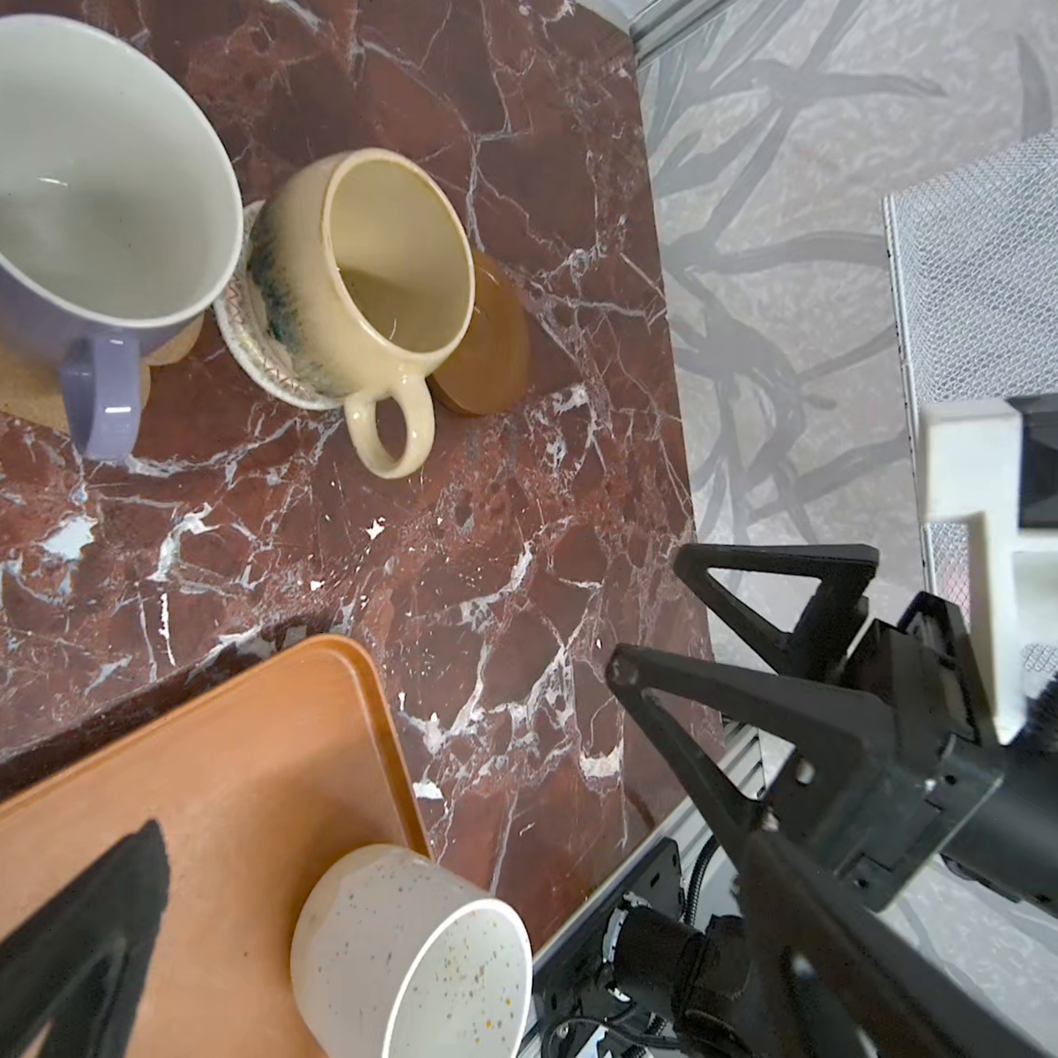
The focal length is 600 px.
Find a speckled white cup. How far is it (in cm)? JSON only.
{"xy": [410, 953], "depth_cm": 24.6}
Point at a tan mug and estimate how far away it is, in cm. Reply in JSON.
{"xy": [410, 284], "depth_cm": 31.5}
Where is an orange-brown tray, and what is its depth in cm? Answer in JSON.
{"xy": [269, 777], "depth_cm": 30.5}
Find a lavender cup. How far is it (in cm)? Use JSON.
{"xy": [86, 200], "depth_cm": 25.4}
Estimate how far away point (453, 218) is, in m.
0.29
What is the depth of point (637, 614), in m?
0.55
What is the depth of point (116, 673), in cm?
26.5
